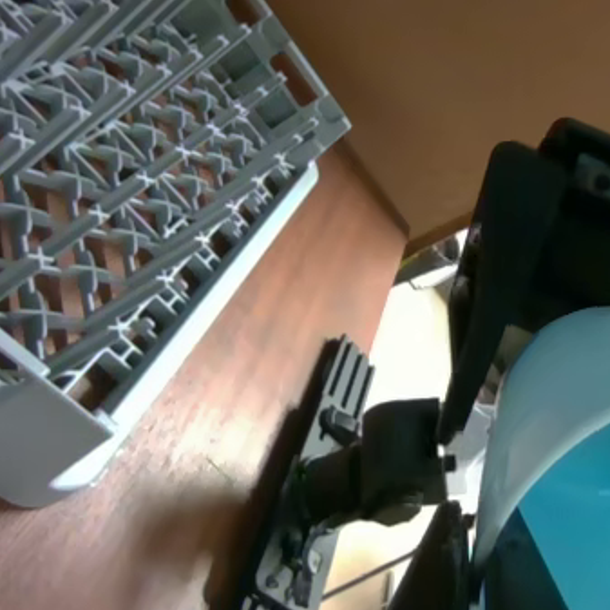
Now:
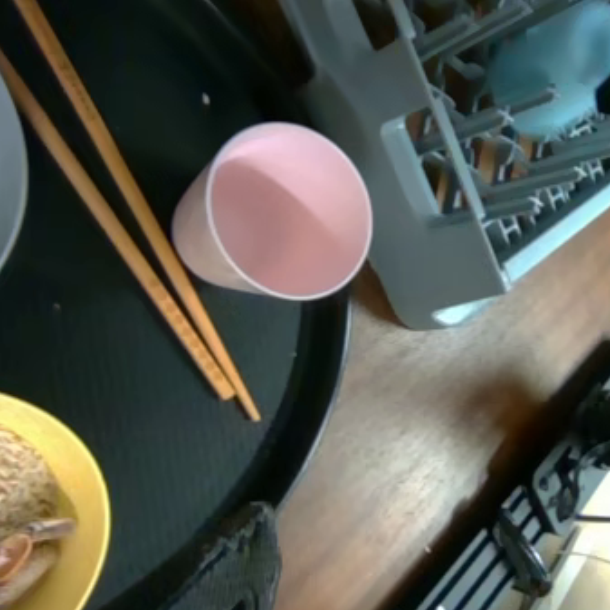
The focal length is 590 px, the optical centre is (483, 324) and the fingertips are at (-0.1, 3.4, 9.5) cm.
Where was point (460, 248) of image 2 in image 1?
[38, 410]
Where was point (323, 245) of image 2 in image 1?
out of view
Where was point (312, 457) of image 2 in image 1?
out of view
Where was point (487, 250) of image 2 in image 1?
[69, 402]
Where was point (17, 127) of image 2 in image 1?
out of view
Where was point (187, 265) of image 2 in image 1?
out of view
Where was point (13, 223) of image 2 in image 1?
out of view
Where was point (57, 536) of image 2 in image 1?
out of view
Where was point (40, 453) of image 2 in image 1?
out of view
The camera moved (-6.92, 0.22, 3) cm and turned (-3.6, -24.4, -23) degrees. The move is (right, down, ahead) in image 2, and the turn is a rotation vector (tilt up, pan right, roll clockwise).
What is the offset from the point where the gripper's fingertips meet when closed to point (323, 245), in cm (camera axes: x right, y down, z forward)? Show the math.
Match in image 1: out of view, so can't triangulate
Depth ≈ 29.2 cm
Right of the camera = (x − centre x) × depth / focal length = (323 − 483) × 29.2 / 590 = -7.9 cm
Down from the camera = (y − centre y) × depth / focal length = (245 − 324) × 29.2 / 590 = -3.9 cm
From the fingertips = (right, down, depth) − fingertips = (-7.9, -3.9, 29.2) − (-0.1, 3.4, 9.5) = (-7.8, -7.3, 19.7) cm
Between the fingers? no
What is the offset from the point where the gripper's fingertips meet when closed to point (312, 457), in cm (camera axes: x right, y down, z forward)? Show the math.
Match in image 1: out of view, so can't triangulate
Depth ≈ 33.7 cm
Right of the camera = (x − centre x) × depth / focal length = (312 − 483) × 33.7 / 590 = -9.8 cm
Down from the camera = (y − centre y) × depth / focal length = (457 − 324) × 33.7 / 590 = 7.6 cm
From the fingertips = (right, down, depth) − fingertips = (-9.8, 7.6, 33.7) − (-0.1, 3.4, 9.5) = (-9.7, 4.2, 24.2) cm
Between the fingers? no
